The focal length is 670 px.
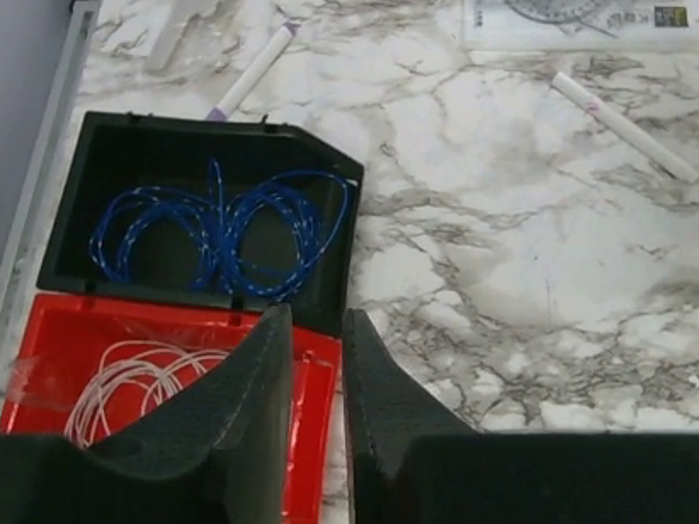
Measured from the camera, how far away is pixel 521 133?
19.16 inches

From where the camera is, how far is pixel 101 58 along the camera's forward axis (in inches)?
20.99

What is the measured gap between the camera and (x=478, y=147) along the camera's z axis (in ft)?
1.594

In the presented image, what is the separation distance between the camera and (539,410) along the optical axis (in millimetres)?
428

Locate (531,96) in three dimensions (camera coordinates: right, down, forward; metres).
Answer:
(0.136, -0.125, 0.495)

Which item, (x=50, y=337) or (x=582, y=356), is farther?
(x=582, y=356)

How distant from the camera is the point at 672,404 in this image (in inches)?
16.68

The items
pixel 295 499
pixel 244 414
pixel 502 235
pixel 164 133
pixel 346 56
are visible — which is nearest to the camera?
pixel 244 414

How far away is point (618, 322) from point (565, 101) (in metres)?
0.168

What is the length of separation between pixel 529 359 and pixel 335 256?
14.4cm

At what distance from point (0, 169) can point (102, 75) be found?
0.360 feet

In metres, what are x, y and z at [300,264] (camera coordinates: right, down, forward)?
(-0.033, 0.001, 0.446)

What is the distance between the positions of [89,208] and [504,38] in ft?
1.082

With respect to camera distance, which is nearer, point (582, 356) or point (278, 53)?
point (582, 356)

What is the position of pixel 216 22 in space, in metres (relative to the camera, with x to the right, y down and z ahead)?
(-0.108, -0.194, 0.534)

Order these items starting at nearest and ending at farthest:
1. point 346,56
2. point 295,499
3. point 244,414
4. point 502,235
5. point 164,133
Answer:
point 244,414 → point 295,499 → point 164,133 → point 502,235 → point 346,56

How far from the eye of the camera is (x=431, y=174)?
48.2 centimetres

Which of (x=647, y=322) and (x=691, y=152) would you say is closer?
(x=647, y=322)

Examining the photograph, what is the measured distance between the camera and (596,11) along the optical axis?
0.510 meters

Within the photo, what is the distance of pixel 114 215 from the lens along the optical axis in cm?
44.4

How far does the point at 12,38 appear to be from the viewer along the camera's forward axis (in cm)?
52.3

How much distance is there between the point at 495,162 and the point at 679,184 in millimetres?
129

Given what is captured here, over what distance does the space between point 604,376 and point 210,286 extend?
0.268 metres
